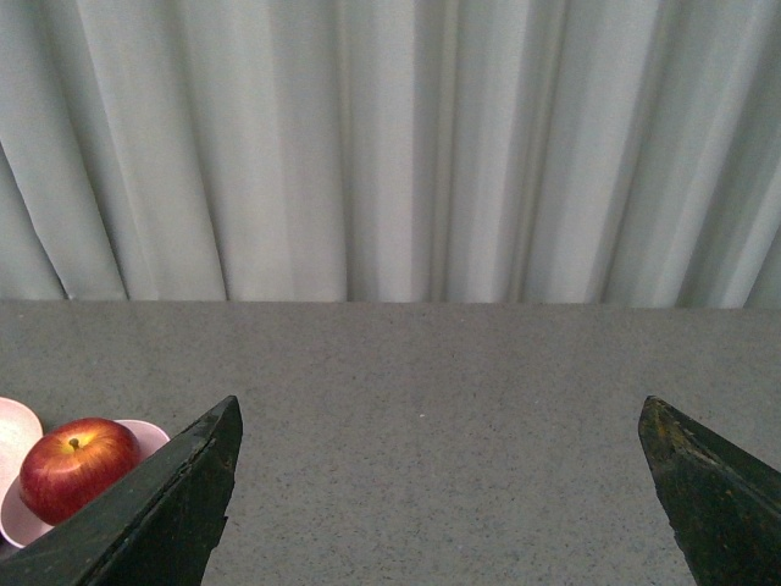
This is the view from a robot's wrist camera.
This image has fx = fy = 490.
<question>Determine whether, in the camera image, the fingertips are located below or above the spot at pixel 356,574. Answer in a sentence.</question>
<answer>In the camera image, the fingertips are above the spot at pixel 356,574.</answer>
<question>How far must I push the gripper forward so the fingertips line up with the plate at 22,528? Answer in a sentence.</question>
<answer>Measured along the approach axis, the fingertips are short of the plate at 22,528 by 151 millimeters.</answer>
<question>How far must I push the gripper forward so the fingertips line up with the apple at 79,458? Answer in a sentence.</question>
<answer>Measured along the approach axis, the fingertips are short of the apple at 79,458 by 169 millimeters.</answer>
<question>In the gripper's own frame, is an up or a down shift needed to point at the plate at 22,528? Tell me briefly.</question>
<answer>The gripper should go down.</answer>
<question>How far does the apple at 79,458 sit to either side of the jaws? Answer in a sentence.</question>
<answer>To line the gripper up with the apple at 79,458, it needs to move 235 millimeters to the left.</answer>
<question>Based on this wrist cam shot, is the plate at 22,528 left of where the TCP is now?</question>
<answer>Yes</answer>
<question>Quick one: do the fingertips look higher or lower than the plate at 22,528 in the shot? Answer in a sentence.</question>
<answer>In the shot, the fingertips appear higher than the plate at 22,528.</answer>
